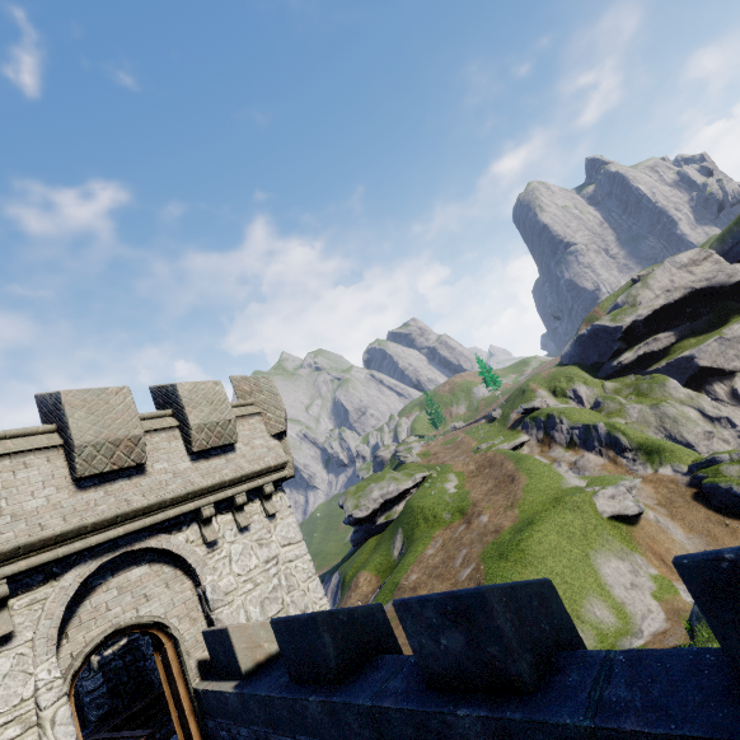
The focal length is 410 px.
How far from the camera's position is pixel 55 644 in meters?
7.01

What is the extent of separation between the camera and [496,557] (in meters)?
30.5

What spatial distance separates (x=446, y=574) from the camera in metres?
33.1

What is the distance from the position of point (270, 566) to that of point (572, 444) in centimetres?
4756

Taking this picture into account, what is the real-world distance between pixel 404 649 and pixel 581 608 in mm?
11800

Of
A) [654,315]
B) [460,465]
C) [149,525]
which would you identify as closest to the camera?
[149,525]

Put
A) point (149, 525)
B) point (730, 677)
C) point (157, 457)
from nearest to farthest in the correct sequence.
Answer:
point (730, 677) < point (149, 525) < point (157, 457)

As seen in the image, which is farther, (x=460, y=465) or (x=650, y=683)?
(x=460, y=465)

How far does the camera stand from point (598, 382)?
63.3m

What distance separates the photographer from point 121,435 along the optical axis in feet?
28.4

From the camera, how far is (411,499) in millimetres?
50111

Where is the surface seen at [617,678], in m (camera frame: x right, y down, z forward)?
(2.10, 2.63, 3.42)

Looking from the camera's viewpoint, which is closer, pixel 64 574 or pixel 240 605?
pixel 64 574

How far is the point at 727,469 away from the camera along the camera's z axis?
107 feet

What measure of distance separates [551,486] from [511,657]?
3989cm

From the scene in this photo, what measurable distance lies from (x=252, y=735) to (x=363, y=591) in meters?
41.2

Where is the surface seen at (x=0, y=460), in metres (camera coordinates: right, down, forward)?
(-6.69, 1.66, 7.34)

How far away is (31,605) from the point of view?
7.07 meters

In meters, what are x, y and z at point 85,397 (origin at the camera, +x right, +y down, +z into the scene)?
(-5.93, 0.59, 8.47)

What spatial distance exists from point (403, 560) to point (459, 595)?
39.9m

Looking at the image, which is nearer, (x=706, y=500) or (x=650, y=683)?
(x=650, y=683)

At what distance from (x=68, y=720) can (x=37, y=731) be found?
40cm

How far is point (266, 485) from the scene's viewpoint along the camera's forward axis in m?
11.6
